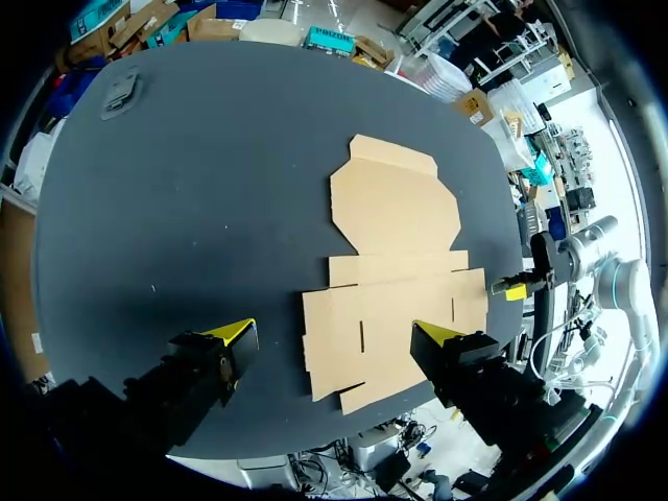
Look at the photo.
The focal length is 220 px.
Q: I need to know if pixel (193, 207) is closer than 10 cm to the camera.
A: No
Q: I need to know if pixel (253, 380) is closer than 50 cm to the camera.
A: Yes
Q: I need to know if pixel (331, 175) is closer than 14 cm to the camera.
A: No
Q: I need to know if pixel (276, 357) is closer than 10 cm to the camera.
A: No
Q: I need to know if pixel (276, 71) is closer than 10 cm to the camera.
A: No
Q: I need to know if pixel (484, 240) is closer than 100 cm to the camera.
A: Yes
